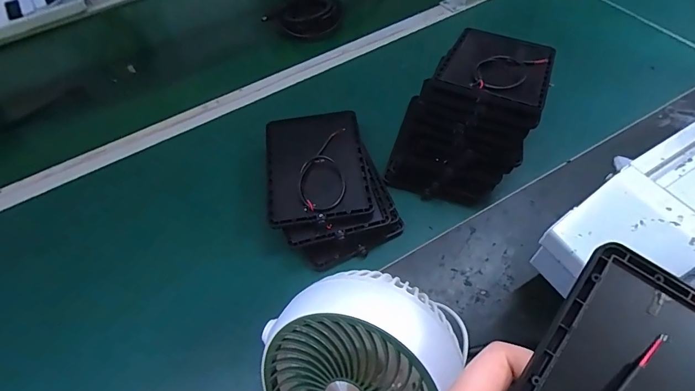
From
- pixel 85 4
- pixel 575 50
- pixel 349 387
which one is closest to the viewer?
pixel 349 387

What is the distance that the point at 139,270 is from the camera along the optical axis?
71.8 cm

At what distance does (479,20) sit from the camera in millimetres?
721

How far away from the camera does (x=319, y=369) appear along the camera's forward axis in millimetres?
273

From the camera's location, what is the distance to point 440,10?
71.9cm

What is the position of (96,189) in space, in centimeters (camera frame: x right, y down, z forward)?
(-37.3, -0.9, 57.5)

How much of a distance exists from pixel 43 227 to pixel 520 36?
845 mm

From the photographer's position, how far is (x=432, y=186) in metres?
0.47

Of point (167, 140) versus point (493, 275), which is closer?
point (493, 275)

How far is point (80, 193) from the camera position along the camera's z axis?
0.56 meters

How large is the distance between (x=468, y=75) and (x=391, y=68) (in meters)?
0.31

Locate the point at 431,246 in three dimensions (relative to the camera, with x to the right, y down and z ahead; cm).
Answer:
(9.3, 5.7, 42.7)

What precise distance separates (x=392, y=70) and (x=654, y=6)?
0.51 m

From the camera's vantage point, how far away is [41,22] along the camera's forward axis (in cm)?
82.2

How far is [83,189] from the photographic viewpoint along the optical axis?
559mm

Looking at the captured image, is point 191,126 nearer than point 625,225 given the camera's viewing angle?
No

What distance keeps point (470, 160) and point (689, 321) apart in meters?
0.27

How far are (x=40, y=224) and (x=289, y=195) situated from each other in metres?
0.40

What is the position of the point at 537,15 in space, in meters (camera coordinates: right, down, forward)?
(0.362, -0.344, 0.735)

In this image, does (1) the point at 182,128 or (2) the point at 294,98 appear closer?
(1) the point at 182,128

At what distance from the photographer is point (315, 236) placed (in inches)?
16.55

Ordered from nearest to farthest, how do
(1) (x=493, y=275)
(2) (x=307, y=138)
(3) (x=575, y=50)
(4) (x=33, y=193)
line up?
(1) (x=493, y=275) < (2) (x=307, y=138) < (4) (x=33, y=193) < (3) (x=575, y=50)
